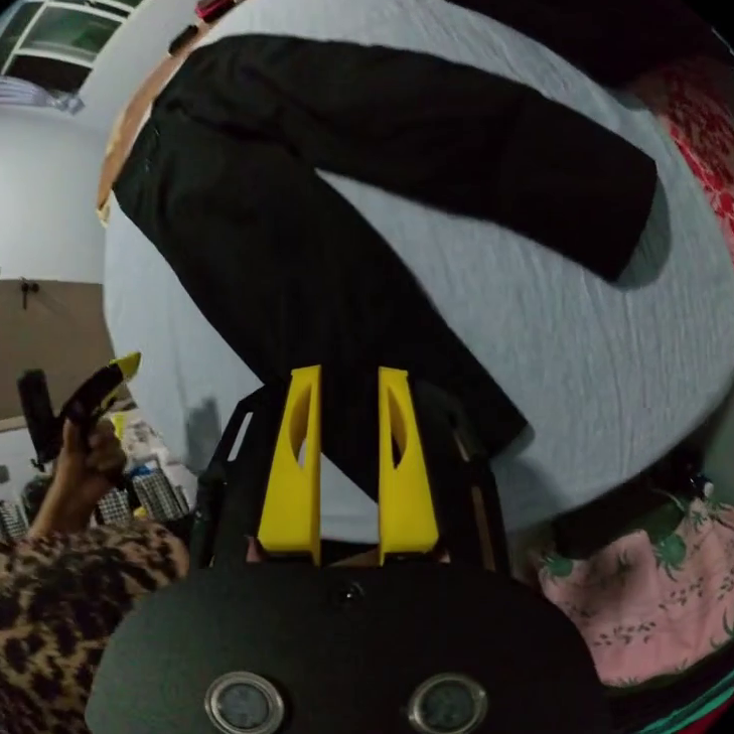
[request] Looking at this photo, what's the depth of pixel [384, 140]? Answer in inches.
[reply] 9.2 inches
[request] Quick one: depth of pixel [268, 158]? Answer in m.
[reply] 0.295 metres
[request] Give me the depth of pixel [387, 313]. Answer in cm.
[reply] 25.0 centimetres
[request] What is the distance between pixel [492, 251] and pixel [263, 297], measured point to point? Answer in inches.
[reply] 9.3 inches
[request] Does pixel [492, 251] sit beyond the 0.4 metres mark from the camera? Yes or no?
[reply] no
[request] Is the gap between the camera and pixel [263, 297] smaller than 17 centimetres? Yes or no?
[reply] no
